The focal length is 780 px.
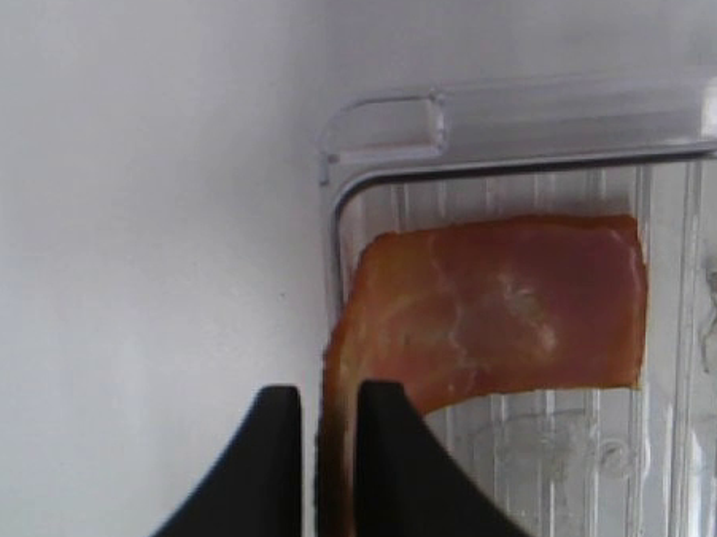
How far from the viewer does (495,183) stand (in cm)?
18.0

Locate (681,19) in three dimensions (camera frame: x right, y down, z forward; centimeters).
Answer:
(7.0, -5.4, 17.2)

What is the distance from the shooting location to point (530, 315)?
184 millimetres

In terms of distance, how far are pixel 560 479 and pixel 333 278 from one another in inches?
3.07

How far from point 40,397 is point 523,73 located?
136 mm

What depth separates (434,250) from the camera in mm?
178

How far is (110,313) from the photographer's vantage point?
7.21 inches

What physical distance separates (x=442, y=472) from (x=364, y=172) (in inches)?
3.82

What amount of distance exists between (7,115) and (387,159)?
84mm

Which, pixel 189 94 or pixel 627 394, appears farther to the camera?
pixel 627 394

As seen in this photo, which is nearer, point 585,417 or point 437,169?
point 437,169

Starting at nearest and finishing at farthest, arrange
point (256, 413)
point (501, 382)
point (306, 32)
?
point (256, 413)
point (306, 32)
point (501, 382)

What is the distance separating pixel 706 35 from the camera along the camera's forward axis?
0.174m

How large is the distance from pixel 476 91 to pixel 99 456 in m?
0.126

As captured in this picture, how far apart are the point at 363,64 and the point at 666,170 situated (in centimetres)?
7.3

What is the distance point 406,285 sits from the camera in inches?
6.96

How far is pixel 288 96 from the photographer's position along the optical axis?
171 mm

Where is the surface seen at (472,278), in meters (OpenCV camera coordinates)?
(0.026, 0.002, 0.180)

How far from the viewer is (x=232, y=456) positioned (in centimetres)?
9.4

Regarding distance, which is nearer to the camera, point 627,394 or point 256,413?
point 256,413

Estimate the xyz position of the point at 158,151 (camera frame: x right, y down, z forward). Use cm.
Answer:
(-4.5, -2.6, 17.3)

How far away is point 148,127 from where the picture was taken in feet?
0.561

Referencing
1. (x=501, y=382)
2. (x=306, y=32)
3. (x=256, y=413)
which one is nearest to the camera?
(x=256, y=413)
